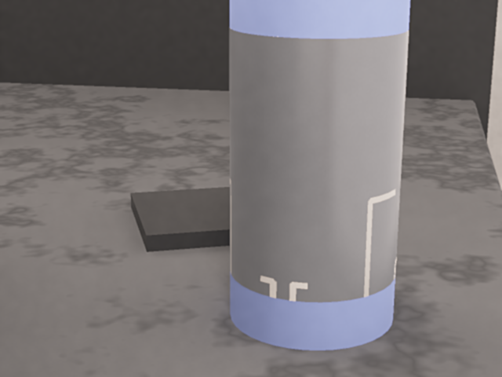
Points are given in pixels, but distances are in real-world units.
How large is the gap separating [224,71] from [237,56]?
1.311ft

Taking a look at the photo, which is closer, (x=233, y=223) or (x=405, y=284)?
(x=233, y=223)

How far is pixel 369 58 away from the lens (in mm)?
242

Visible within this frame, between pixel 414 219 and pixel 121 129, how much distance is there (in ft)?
0.712

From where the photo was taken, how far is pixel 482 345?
0.873ft

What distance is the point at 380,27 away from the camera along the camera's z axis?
0.792ft

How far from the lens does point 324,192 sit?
0.817 feet

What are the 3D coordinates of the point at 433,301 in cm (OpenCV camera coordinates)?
(6.0, 3.7, 29.7)

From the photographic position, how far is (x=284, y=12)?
23.8 centimetres

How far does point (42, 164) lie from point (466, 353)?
265mm

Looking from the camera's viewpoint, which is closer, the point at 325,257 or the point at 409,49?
the point at 325,257

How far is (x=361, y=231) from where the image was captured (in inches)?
10.05

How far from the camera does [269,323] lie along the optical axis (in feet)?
0.869

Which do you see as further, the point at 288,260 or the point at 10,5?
the point at 10,5

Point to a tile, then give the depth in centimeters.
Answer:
(183,218), 35.6 centimeters

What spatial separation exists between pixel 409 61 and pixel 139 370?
1.387ft

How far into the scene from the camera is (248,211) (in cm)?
26.1

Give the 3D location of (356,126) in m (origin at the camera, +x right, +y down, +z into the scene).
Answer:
(0.029, -0.017, 0.246)
